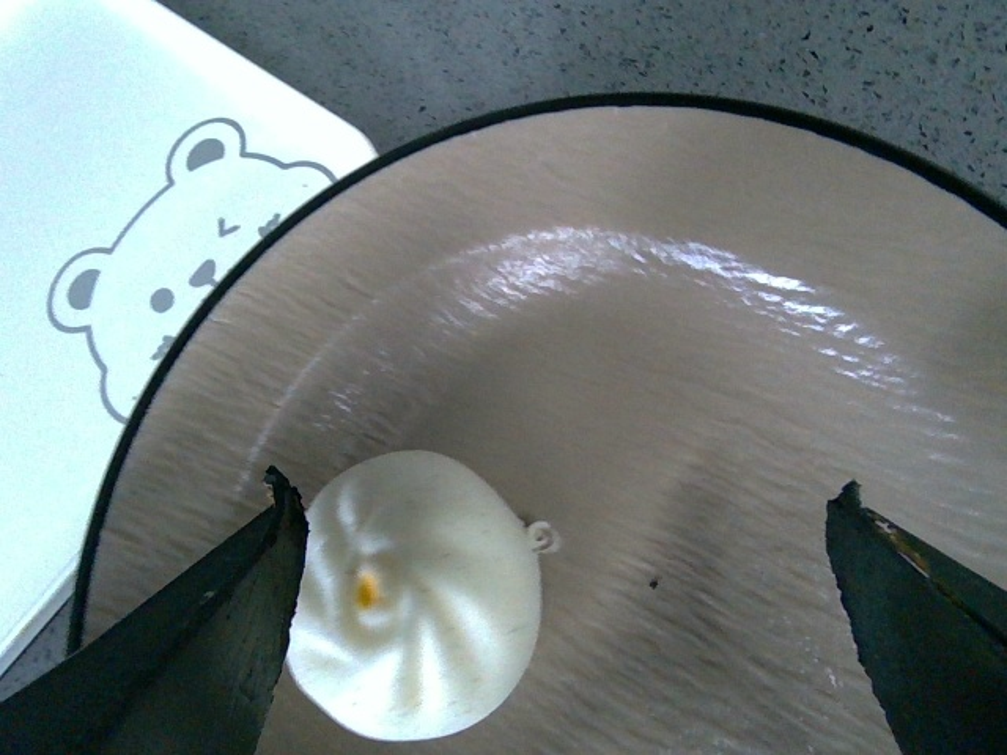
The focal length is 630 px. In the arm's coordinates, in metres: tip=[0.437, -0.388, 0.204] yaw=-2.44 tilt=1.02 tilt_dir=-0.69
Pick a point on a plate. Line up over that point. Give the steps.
Plate: pixel (677, 315)
Where the gripper would land: (592, 569)
Offset right in the image ≈ 0.024 m
Offset up in the image ≈ 0.055 m
Image right, in the arm's axes = (cos(yaw), sin(yaw)) = (cos(-2.44), sin(-2.44)) = (-0.764, -0.645)
Image up, in the arm's axes = (-sin(yaw), cos(yaw)) = (0.645, -0.764)
Move = offset right × image right + offset up × image up = 0.024 × (-0.764, -0.645) + 0.055 × (0.645, -0.764) = (0.017, -0.058) m
New position = tip + move = (0.437, -0.388) + (0.017, -0.058) = (0.454, -0.446) m
Distance to move = √(0.017² + (-0.058)²) = 0.060 m
Lined up before moving (within 0.02 m)? 0.060 ≥ 0.02, so no
